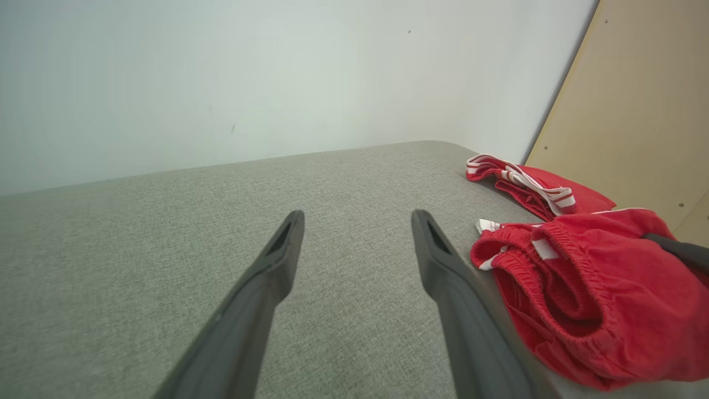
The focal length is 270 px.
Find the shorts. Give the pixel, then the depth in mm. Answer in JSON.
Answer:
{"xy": [581, 287], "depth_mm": 169}

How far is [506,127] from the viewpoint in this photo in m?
0.908

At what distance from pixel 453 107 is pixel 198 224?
2.347 ft

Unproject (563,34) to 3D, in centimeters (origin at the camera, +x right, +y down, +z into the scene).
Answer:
(67.6, -60.0, 81.3)

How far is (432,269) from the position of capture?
3.36 inches

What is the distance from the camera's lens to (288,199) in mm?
272

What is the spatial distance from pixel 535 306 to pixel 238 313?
18.4 centimetres

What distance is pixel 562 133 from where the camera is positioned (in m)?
0.962

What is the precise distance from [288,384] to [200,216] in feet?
0.511

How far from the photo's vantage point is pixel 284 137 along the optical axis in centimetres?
52.1

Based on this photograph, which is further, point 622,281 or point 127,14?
point 127,14

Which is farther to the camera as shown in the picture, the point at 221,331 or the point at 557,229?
the point at 557,229

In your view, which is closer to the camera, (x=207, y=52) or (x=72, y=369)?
(x=72, y=369)

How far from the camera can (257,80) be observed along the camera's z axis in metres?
0.445

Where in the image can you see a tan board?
(637, 111)

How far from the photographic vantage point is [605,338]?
14.2 cm

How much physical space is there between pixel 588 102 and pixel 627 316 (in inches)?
41.36

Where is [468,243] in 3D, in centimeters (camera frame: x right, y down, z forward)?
(10.8, 2.2, 25.5)

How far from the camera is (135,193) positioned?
0.246m
